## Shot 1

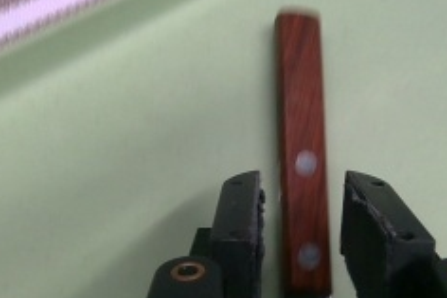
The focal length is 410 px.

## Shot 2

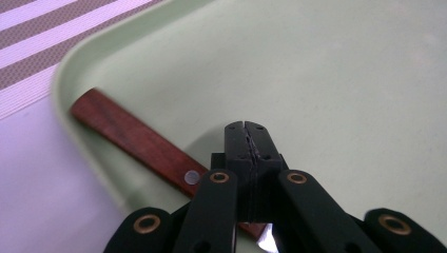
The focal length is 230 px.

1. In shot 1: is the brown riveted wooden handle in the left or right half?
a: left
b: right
b
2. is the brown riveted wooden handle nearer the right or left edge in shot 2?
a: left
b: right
a
